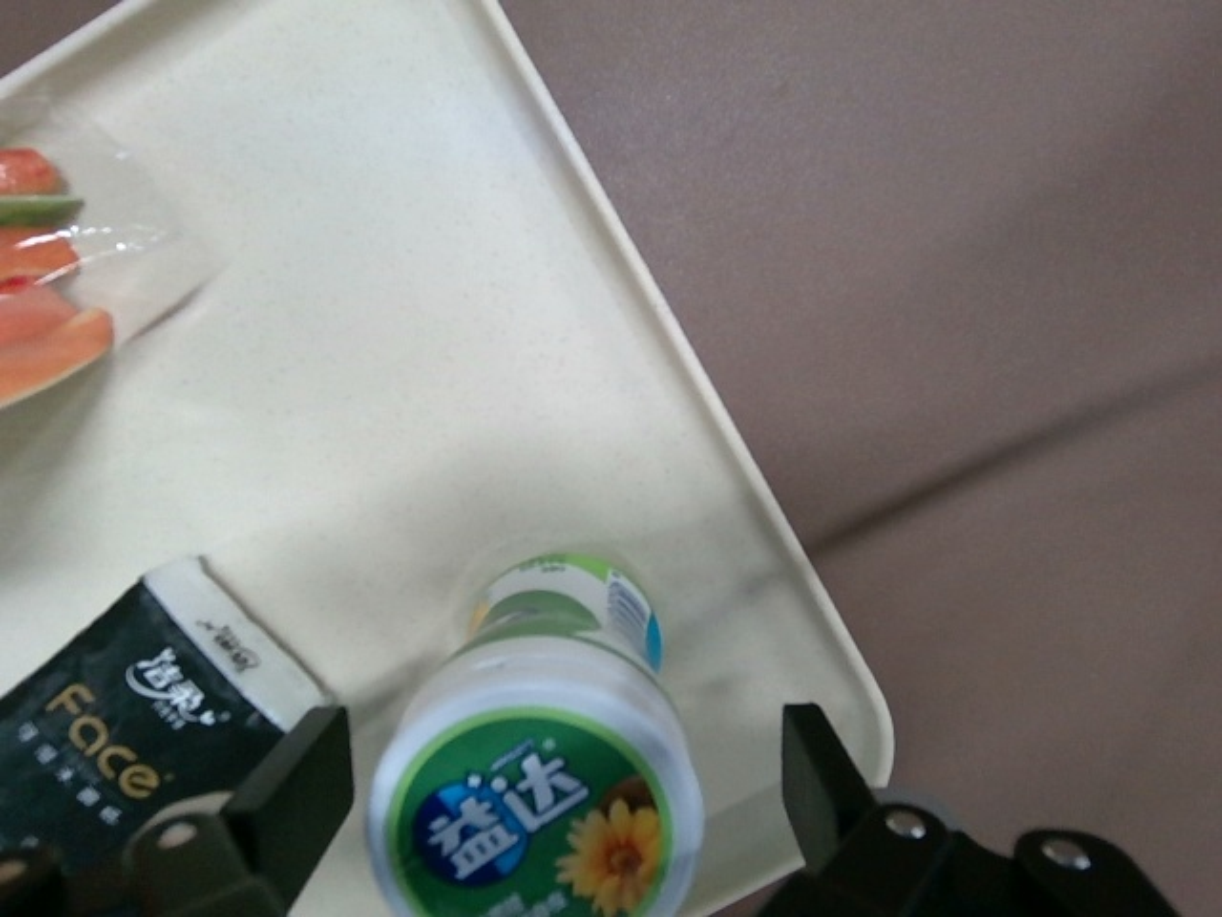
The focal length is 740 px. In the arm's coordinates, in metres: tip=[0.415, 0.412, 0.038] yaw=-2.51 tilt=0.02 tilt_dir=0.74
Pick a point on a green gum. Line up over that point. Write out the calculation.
Green gum: at (537, 822)
Going straight down, the gripper lands at: (573, 712)
Offset right in the picture ≈ -0.003 m
Offset up in the picture ≈ 0.001 m
Picture right, in the arm's axes = (cos(yaw), sin(yaw)) = (cos(-2.51), sin(-2.51)) = (-0.807, -0.590)
Picture up, in the arm's axes = (-sin(yaw), cos(yaw)) = (0.590, -0.807)
Move = offset right × picture right + offset up × picture up = -0.003 × (-0.807, -0.590) + 0.001 × (0.590, -0.807) = (0.003, 0.001) m
Goal = tip + move = (0.415, 0.412) + (0.003, 0.001) = (0.418, 0.413) m
Distance to move = √(0.003² + 0.001²) = 0.003 m
Lined up before the move (within 0.02 m)? 0.003 < 0.02, so yes
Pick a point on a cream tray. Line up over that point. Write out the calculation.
Cream tray: at (382, 363)
Going straight down, the gripper lands at: (573, 712)
Offset right in the picture ≈ -0.050 m
Offset up in the picture ≈ 0.074 m
Picture right, in the arm's axes = (cos(yaw), sin(yaw)) = (cos(-2.51), sin(-2.51)) = (-0.807, -0.590)
Picture up, in the arm's axes = (-sin(yaw), cos(yaw)) = (0.590, -0.807)
Move = offset right × picture right + offset up × picture up = -0.050 × (-0.807, -0.590) + 0.074 × (0.590, -0.807) = (0.084, -0.030) m
Goal = tip + move = (0.415, 0.412) + (0.084, -0.030) = (0.499, 0.382) m
Distance to move = √(0.084² + (-0.030)²) = 0.089 m
Lined up before the move (within 0.02 m)? 0.089 ≥ 0.02, so no
